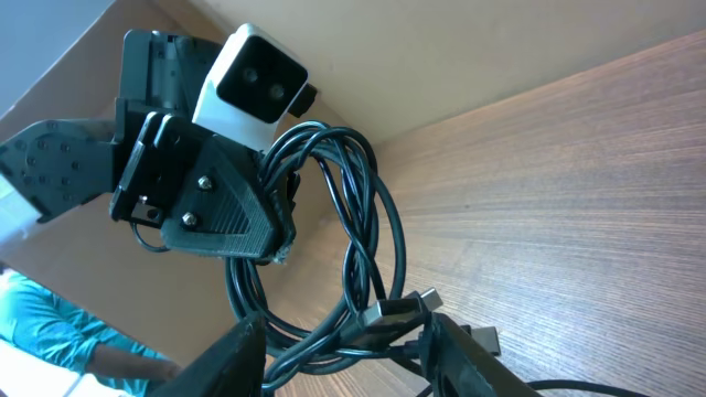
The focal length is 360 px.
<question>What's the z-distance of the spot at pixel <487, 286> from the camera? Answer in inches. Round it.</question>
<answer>15 inches</answer>
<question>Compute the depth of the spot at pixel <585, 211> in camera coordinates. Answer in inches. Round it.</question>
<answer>13 inches</answer>
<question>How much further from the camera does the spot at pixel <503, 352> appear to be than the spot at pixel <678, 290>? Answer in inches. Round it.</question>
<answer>3 inches</answer>
